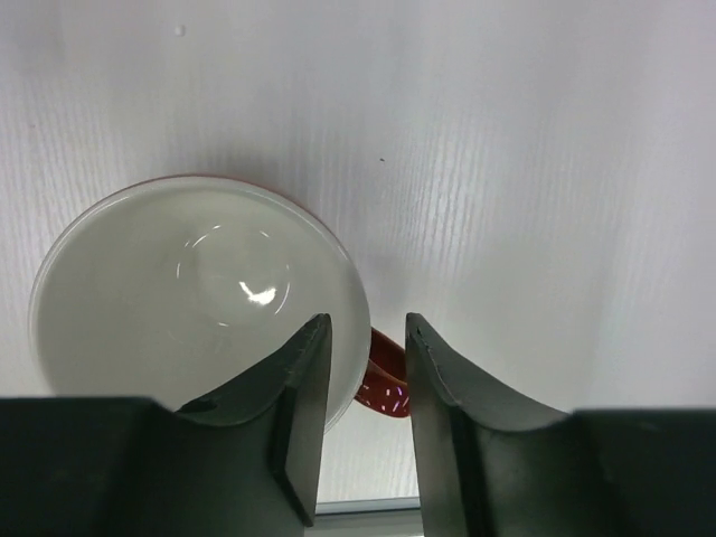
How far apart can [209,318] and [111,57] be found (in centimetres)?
12.2

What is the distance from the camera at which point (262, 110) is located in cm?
20.4

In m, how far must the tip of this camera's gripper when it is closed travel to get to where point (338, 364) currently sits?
0.017

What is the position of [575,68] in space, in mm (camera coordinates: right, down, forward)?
(106, -101, 217)

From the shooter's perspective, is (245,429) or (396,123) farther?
(396,123)

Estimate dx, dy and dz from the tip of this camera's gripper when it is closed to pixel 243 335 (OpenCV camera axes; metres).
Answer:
(-0.056, 0.011, 0.050)

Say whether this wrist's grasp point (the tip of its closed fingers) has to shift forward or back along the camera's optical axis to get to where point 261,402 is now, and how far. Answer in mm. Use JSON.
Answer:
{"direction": "back", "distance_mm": 73}

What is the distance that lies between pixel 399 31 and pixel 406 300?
0.439 ft

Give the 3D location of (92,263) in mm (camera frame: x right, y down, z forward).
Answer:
(-91, -2, 146)

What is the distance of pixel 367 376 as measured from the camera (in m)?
0.164

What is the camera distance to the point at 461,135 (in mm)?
220

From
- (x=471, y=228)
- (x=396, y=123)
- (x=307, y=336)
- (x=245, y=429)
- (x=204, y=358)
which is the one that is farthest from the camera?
(x=471, y=228)

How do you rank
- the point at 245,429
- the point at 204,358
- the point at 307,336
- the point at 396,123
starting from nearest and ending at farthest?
the point at 245,429 < the point at 307,336 < the point at 204,358 < the point at 396,123

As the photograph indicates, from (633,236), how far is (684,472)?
25.8 centimetres

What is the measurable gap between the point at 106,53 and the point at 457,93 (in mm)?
160

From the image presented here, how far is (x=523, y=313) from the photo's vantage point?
0.255m

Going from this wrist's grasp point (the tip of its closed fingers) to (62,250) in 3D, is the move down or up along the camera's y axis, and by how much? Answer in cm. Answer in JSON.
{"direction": "up", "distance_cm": 2.5}

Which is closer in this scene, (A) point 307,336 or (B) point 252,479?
(B) point 252,479

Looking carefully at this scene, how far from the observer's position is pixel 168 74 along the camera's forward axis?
0.637 feet

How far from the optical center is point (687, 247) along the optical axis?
0.257 meters

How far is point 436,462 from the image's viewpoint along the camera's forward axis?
8.2 centimetres

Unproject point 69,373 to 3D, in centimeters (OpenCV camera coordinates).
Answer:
(-9.6, 3.4, 14.2)

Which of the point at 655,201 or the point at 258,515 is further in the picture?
the point at 655,201

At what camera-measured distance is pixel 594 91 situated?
222 millimetres

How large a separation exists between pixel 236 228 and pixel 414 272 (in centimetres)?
9.7

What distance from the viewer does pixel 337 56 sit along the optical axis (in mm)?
201

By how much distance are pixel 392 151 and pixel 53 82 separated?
0.506ft
